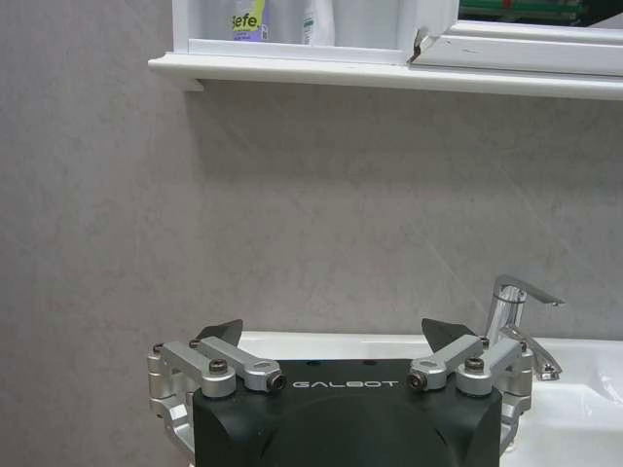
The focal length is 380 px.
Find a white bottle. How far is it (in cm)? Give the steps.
Pixel: (318, 24)
Opposite edges: (303, 22), (334, 22)
Size in the image = 334 - 303 = 31 px
Actual size ~ 4.0 cm
Distance from the camera = focal length * actual size / size in the image = 380 * 4.0 / 31 = 49.0 cm
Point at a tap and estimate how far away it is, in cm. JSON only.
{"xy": [511, 291], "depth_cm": 51.6}
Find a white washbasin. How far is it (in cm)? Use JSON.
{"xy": [571, 428], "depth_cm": 53.0}
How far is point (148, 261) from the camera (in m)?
0.592
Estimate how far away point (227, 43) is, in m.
0.442
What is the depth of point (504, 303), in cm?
52.4
